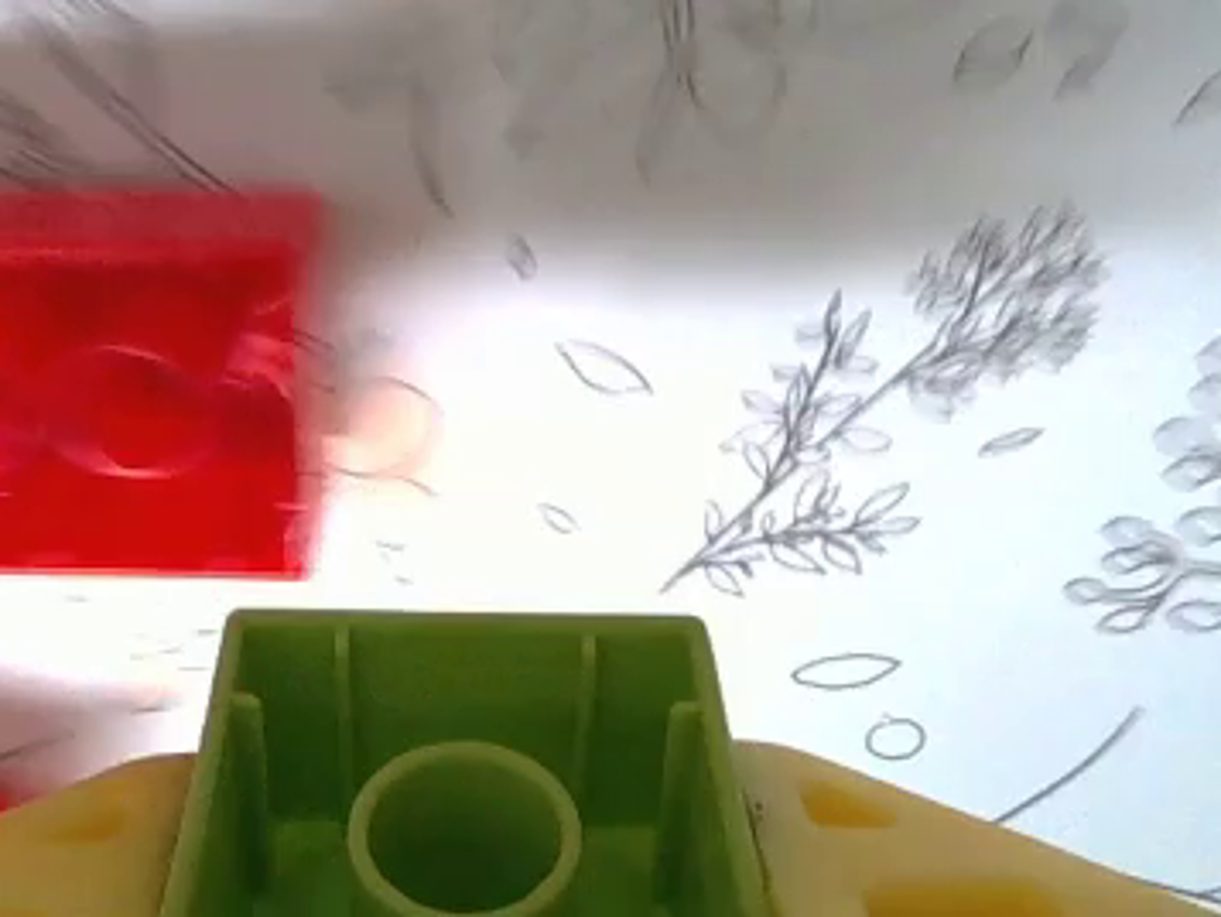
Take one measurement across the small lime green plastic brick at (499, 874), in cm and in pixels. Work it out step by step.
Actual size ~ 3.2 cm
Opposite edges: (172, 874), (760, 874)
Size in pixels = 760 - 172 = 588 px
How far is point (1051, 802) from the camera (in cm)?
15.3
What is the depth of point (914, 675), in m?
0.15
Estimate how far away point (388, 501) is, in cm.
14.3
